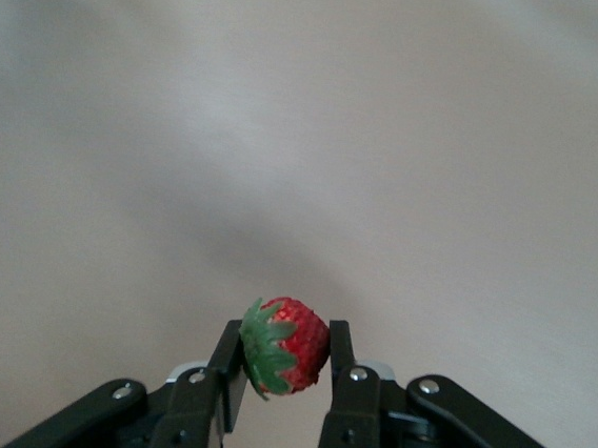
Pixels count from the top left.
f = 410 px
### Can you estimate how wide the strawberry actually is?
Roughly 30 millimetres.

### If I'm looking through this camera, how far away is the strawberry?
About 134 millimetres from the camera.

